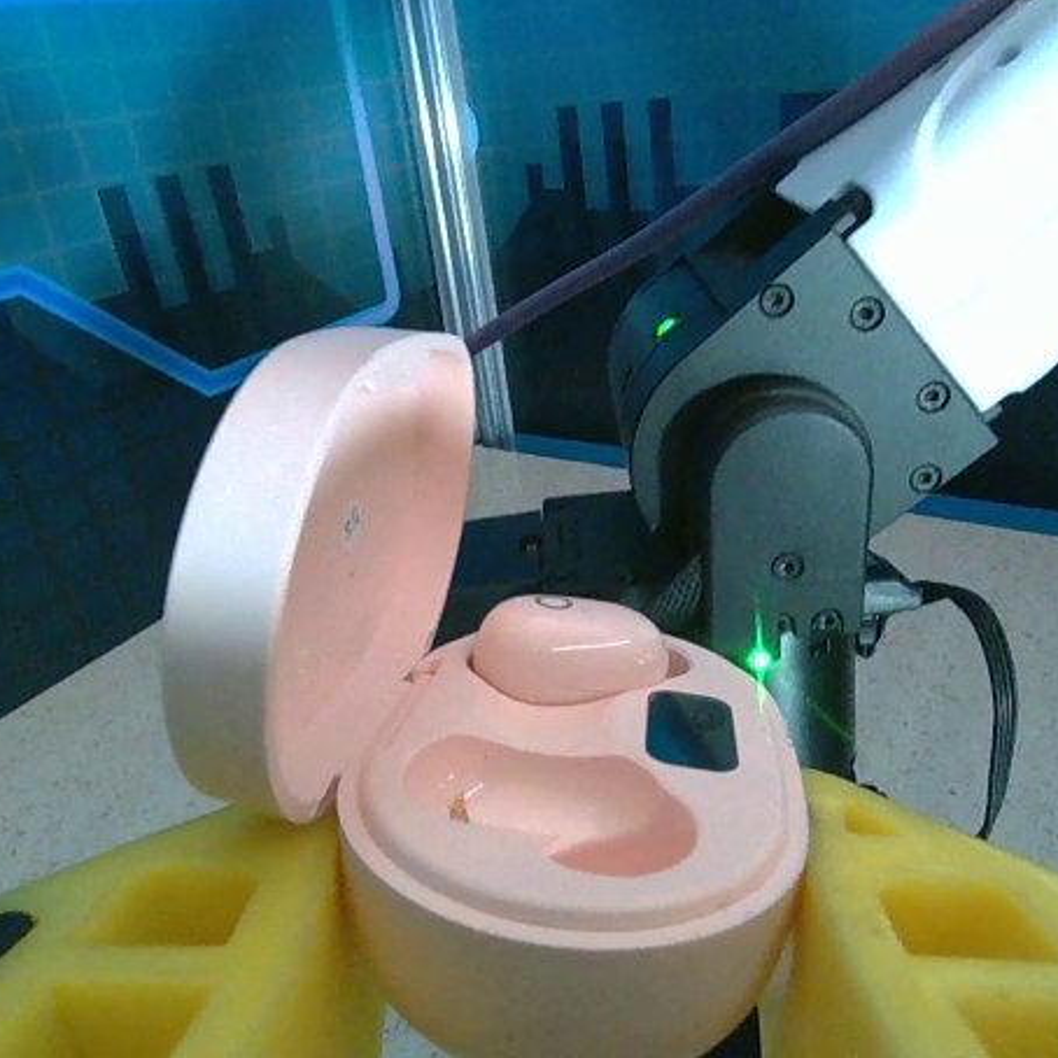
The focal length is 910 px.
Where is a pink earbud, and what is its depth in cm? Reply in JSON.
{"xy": [546, 649], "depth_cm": 9.0}
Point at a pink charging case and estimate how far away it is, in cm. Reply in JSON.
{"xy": [567, 791], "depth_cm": 7.6}
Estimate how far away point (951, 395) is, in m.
0.174
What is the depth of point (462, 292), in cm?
85.7
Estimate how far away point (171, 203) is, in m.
0.628
